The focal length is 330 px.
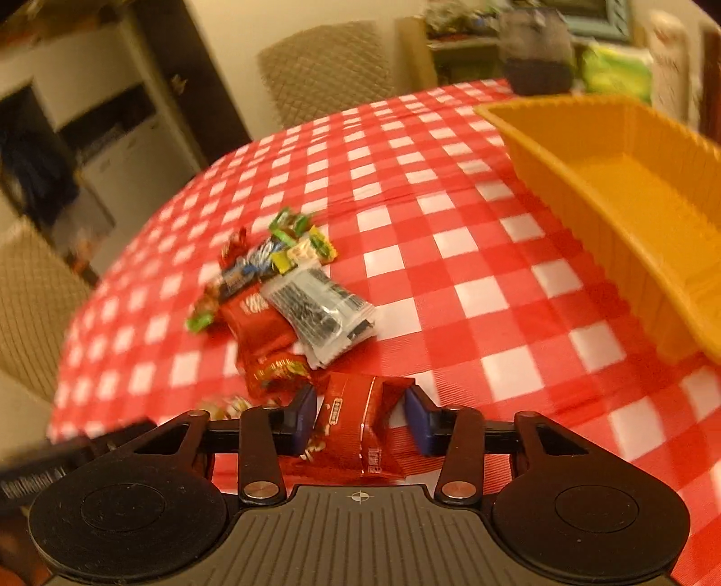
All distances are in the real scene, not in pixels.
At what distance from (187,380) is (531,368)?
0.227 m

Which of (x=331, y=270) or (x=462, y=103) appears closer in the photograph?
(x=331, y=270)

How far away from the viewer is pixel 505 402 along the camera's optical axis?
0.495 ft

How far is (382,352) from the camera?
0.192 metres

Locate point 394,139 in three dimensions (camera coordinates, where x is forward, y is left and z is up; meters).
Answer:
(0.386, -0.045, 0.218)

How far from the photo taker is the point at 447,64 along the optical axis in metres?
1.033

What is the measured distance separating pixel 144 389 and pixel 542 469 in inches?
10.87

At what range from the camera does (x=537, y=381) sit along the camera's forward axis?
152mm

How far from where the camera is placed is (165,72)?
2071mm

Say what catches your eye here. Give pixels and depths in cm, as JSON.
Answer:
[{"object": "whole tray", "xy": [631, 189], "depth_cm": 21.8}, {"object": "red wrapped packet", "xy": [356, 428], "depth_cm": 11.7}]

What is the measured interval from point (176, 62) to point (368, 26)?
2.388m

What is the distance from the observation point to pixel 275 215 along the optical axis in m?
0.334

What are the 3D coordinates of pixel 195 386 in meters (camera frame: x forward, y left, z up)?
(0.216, 0.116, -0.054)

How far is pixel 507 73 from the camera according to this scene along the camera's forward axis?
1.323 feet

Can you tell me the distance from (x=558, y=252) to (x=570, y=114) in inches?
6.39

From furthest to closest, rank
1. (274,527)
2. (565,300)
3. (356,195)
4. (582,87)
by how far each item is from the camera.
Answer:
(582,87), (356,195), (565,300), (274,527)

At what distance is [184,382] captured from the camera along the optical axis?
0.223 meters

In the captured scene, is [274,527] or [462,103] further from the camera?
[462,103]
